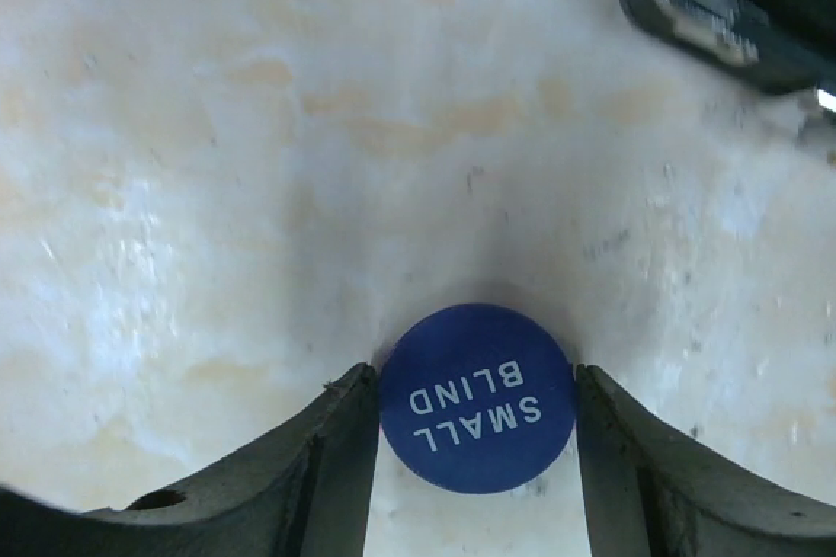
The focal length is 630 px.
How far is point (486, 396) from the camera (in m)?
0.147
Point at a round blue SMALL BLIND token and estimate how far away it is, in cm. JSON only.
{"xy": [477, 375], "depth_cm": 14.7}
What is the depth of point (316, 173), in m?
0.141
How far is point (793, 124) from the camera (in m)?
0.142
